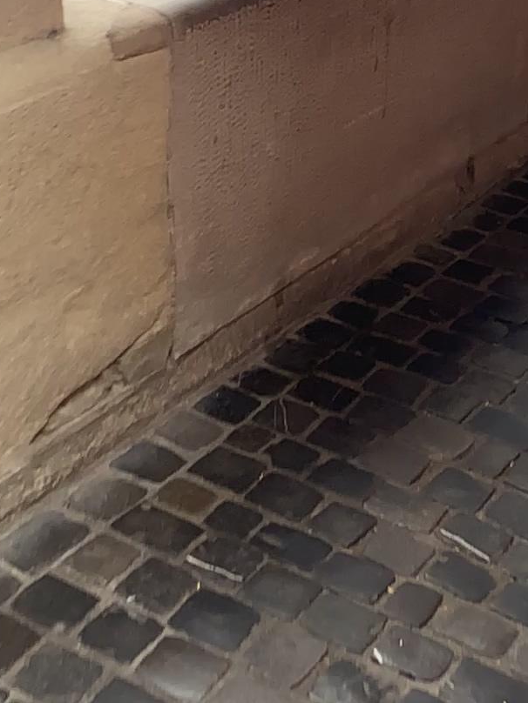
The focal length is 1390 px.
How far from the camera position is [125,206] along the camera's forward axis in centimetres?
211

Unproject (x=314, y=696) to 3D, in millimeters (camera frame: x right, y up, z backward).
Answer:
(63, -421, -1800)

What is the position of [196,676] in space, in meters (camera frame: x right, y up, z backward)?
(-0.08, -0.40, -1.83)

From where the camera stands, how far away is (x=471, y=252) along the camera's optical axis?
2.87m

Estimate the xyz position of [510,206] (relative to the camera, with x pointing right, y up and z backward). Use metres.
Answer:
(0.55, 0.32, -3.06)

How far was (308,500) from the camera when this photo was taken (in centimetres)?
214

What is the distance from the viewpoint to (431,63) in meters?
2.74

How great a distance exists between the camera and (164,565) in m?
2.01

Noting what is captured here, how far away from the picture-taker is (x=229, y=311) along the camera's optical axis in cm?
244

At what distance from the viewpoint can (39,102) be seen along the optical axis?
188 centimetres

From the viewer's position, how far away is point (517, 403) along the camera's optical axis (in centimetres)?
238

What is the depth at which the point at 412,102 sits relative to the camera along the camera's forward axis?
272cm
